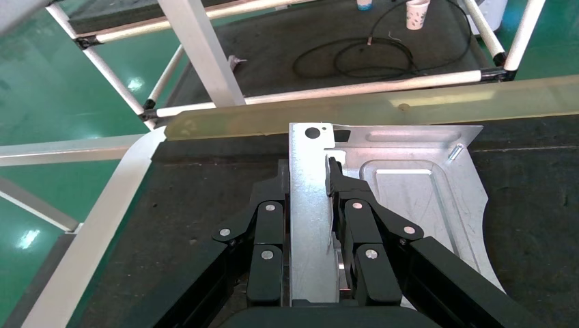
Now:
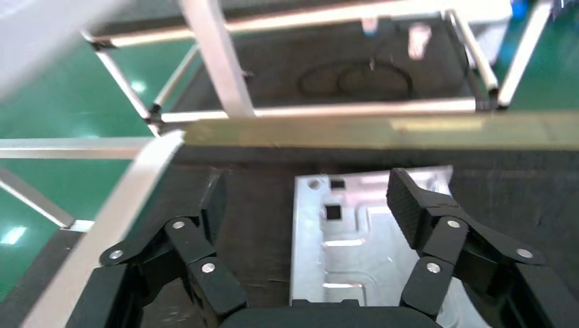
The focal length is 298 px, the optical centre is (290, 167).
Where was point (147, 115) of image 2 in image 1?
[141, 111]
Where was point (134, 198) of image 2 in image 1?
[121, 201]
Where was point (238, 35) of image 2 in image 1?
[228, 20]
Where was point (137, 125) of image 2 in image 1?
[136, 122]
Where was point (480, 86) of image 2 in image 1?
[485, 55]
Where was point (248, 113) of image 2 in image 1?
[238, 102]
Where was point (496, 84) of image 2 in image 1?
[501, 51]
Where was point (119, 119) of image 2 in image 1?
[117, 118]
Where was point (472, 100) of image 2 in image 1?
[477, 70]
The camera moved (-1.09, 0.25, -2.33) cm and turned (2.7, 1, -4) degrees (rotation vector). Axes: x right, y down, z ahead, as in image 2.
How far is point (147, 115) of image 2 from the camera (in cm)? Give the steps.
Match in image 1: (141, 111)
Lens distortion: small
Corrected for the turn = (141, 111) rotated by (-2.7, -1, 4) degrees = (140, 115)
Shift in x = 140 − 147 = -7 px, too small to triangulate
Depth ≈ 96.3 cm
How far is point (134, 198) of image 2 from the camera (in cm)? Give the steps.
Match in image 1: (121, 201)
Lens distortion: small
Corrected for the turn = (121, 201) rotated by (-2.7, -1, 4) degrees = (111, 203)
Shift in x = 111 − 134 = -23 px
Pixels from centre = 111 − 290 = -179 px
Depth = (focal length × move right − pixels from centre × move ahead) / shift = (298 × (-1.09) − (-179) × (-2.33)) / (-23) = (-324.82 − 417.07) / (-23) = -741.89 / (-23) = 32.3 cm
